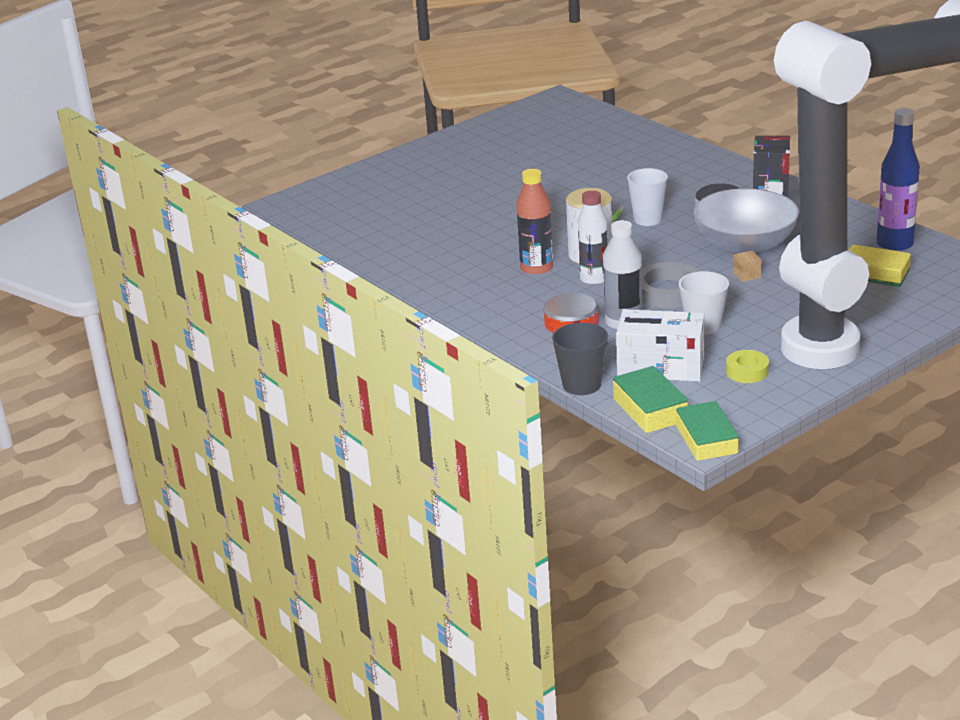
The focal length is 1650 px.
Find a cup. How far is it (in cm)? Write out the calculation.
Position in the image: (647, 195)
Edges: (647, 168), (647, 225)
Size in pixels = 225 - 168 = 57 px
Actual size ≈ 10.0 cm
Depth = focal length × actual size / size in pixels = 1650 × 10.0 / 57 = 289.5 cm
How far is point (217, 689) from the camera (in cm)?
280.8
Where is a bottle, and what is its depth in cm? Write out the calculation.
Position in the image: (534, 225)
Edges: (531, 169), (537, 273)
Size in pixels = √((537 - 531)² + (273 - 169)²) = 104 px
Actual size ≈ 17.6 cm
Depth = focal length × actual size / size in pixels = 1650 × 17.6 / 104 = 279.2 cm
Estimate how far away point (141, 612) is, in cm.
299.6
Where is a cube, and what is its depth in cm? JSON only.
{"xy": [747, 266], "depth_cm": 263.2}
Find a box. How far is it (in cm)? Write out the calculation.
Position in the image: (661, 343)
Edges: (617, 343), (703, 347)
Size in pixels = √((703 - 617)² + (347 - 343)²) = 86 px
Actual size ≈ 12.3 cm
Depth = focal length × actual size / size in pixels = 1650 × 12.3 / 86 = 236.0 cm
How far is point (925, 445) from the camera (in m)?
3.279
